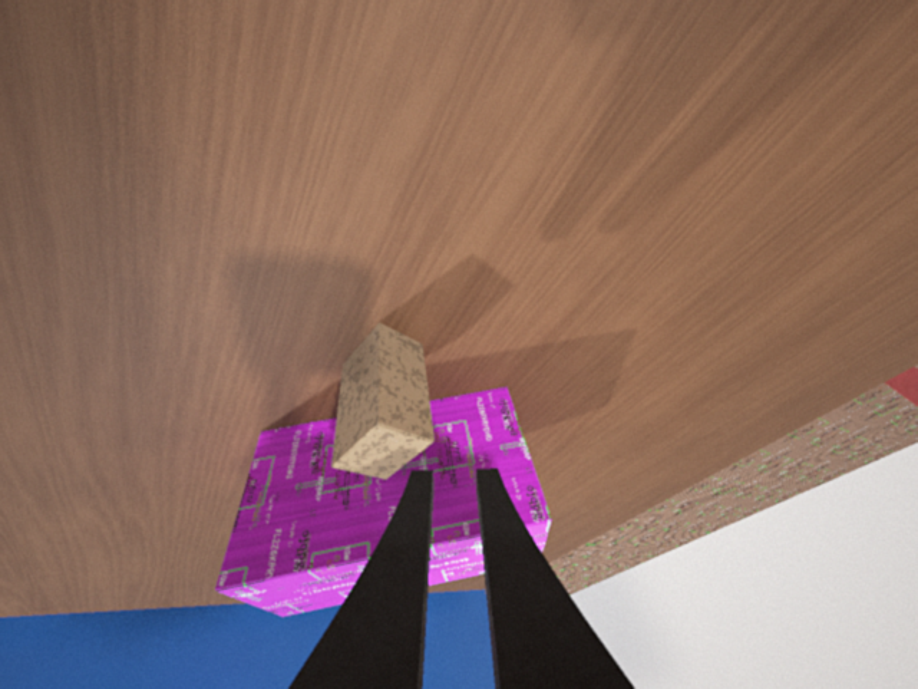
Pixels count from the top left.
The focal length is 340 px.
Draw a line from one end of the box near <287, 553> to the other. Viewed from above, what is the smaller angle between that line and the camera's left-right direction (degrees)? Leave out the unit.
5
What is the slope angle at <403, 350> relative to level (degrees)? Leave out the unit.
90
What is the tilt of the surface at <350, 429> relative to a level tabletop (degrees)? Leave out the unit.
90
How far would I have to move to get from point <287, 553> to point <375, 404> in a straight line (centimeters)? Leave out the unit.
8.5
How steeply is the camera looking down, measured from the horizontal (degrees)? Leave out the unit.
46
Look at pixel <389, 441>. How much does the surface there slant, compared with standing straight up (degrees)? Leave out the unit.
90
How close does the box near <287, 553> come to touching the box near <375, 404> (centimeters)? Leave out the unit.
2.3
